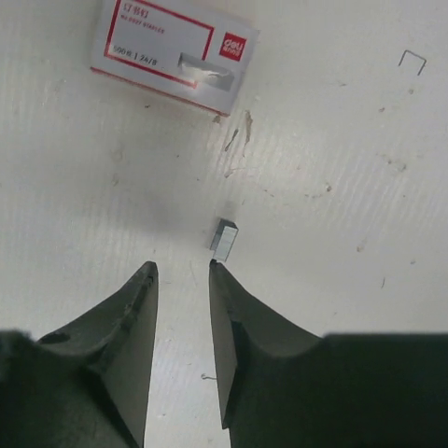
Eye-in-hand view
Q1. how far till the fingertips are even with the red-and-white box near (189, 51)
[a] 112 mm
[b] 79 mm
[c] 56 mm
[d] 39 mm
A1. [b]

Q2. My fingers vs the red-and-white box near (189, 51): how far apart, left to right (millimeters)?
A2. right by 2 mm

